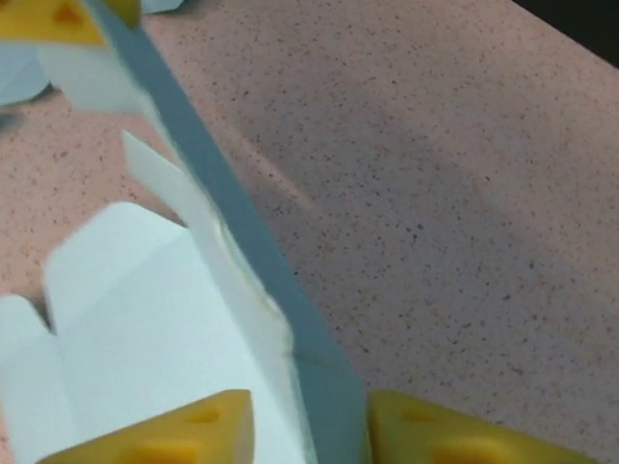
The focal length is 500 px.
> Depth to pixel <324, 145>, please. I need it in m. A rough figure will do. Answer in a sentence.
Pixel <324, 145> is at a depth of 0.37 m.
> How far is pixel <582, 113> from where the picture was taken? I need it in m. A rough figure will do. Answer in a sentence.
The distance between the camera and pixel <582, 113> comes out to 0.41 m.
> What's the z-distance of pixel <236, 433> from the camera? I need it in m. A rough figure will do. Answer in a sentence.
From where the picture was taken, pixel <236, 433> is about 0.07 m away.
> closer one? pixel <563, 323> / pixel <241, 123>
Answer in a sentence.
Of pixel <563, 323> and pixel <241, 123>, the one in front from the camera's view is pixel <563, 323>.
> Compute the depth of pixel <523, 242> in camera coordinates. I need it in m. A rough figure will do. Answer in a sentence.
The camera sees pixel <523, 242> at a depth of 0.35 m.
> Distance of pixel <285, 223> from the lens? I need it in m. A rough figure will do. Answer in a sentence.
In this image, the depth of pixel <285, 223> is roughly 0.34 m.
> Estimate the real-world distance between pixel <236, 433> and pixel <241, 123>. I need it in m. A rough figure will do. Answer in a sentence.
The Euclidean distance from pixel <236, 433> to pixel <241, 123> measures 0.33 m.
